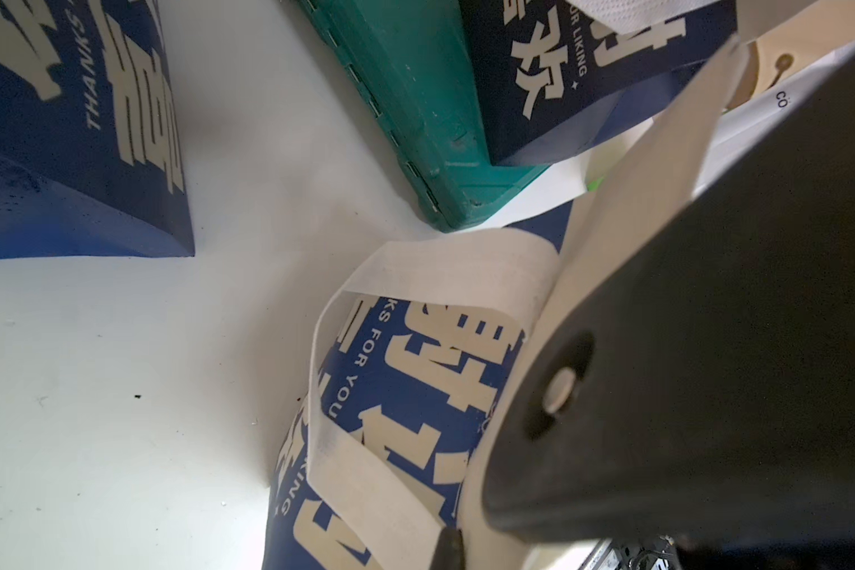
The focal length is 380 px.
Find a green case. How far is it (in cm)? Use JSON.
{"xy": [395, 40], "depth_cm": 26.5}
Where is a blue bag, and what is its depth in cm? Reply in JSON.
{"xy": [59, 174], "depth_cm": 12.4}
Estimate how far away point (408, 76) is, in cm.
26.9
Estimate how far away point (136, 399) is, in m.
0.230
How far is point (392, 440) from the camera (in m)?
0.157
